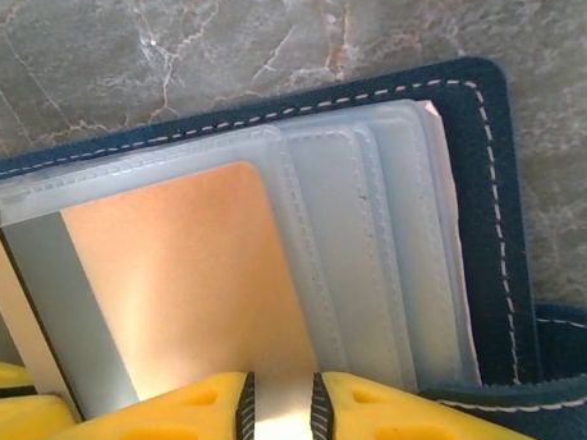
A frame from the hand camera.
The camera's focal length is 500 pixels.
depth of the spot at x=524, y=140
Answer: Roughly 7.4 centimetres from the viewpoint.
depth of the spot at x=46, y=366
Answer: Roughly 9.4 centimetres from the viewpoint.
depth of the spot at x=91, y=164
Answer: Roughly 8.7 centimetres from the viewpoint.
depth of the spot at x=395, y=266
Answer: Roughly 7.6 centimetres from the viewpoint.
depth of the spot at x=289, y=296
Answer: Roughly 8.2 centimetres from the viewpoint.
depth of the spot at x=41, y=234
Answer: Roughly 8.6 centimetres from the viewpoint.
